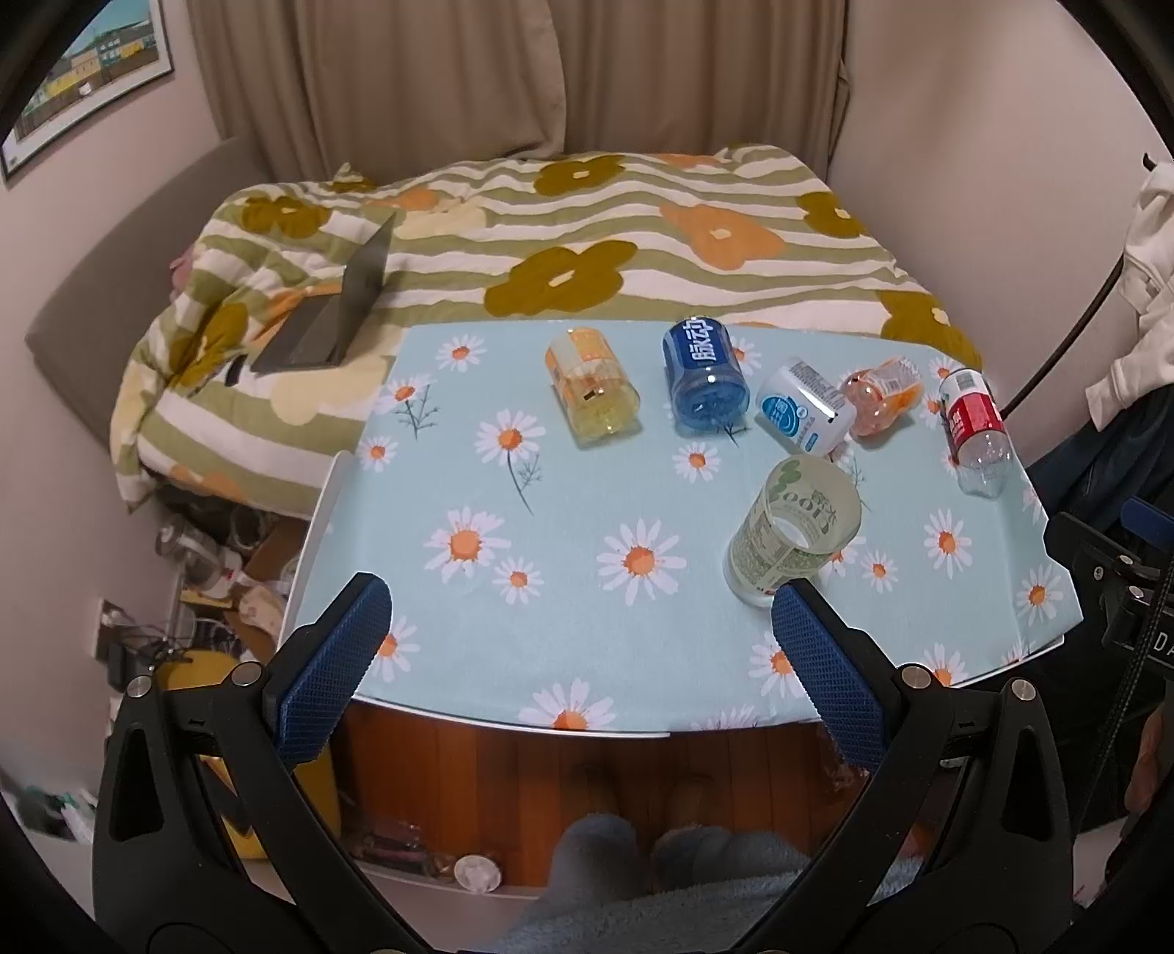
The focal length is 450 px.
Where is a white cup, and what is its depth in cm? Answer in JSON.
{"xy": [803, 408], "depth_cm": 33.7}
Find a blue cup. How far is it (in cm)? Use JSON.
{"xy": [704, 374], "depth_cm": 34.8}
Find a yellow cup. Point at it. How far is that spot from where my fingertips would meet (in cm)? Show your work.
Where the fingertips would meet: pixel (583, 567), depth ≈ 13.1 cm
Yellow cup: pixel (591, 388), depth ≈ 34.7 cm
Forward = object depth - fingertip depth = 34.7 - 13.1 = 21.6 cm
Right of the fingertips ≈ 0.5 cm
Down from the fingertips ≈ -8.2 cm
Distance = √(forward² + right² + down²) = √(21.6² + 0.5² + (-8.2)²) = 23.1 cm
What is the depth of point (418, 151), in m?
1.271
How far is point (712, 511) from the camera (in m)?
0.344
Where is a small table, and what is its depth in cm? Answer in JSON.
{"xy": [513, 722], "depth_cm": 25.6}
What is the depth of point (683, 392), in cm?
35.6
